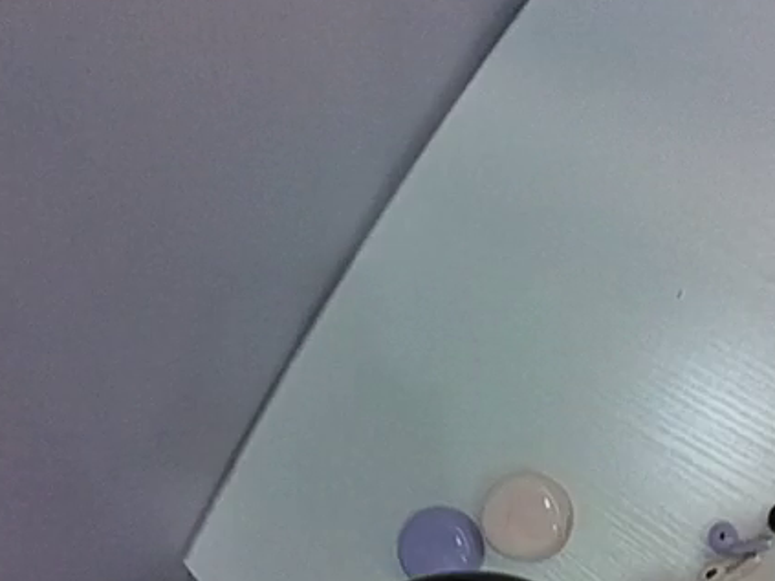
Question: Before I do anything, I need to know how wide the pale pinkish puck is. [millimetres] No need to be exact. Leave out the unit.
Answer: 49

